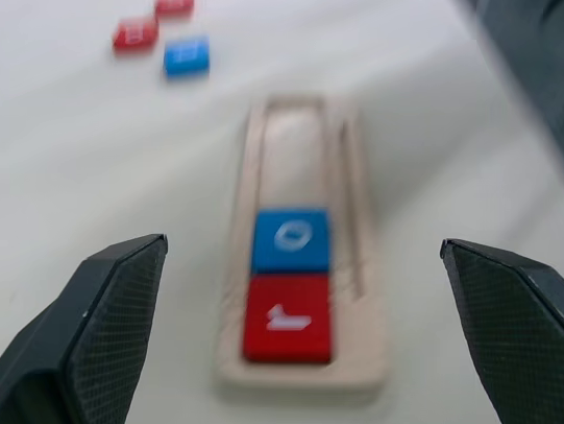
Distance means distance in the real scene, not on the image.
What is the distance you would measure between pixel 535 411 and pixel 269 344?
8.2 cm

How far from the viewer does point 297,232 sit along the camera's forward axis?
0.533 feet

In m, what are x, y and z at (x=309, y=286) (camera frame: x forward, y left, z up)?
(0.148, -0.010, -0.027)

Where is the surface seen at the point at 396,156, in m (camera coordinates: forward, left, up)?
(0.202, -0.056, 0.027)

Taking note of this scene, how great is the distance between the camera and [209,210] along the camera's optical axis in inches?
7.36

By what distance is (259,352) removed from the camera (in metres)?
0.13

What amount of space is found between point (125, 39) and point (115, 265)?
263mm

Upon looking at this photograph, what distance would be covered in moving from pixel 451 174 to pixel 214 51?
0.603ft

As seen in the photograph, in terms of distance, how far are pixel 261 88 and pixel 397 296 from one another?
15.5 cm

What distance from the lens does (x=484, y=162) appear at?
19.9 centimetres

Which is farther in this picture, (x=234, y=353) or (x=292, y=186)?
(x=292, y=186)

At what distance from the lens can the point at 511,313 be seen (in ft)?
0.25

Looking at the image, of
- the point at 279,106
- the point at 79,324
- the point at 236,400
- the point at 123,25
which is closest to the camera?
the point at 79,324

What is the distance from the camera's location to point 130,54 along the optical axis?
294 mm

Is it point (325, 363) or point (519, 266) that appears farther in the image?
point (325, 363)

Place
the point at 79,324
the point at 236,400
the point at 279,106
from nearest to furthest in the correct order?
the point at 79,324 < the point at 236,400 < the point at 279,106

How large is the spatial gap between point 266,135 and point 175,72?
88mm

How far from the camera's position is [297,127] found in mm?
221

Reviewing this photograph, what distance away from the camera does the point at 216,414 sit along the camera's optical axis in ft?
0.42

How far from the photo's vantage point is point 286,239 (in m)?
0.16

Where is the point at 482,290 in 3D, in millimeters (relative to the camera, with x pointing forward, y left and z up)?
(86, -42, -17)

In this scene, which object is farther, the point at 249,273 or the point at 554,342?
the point at 249,273
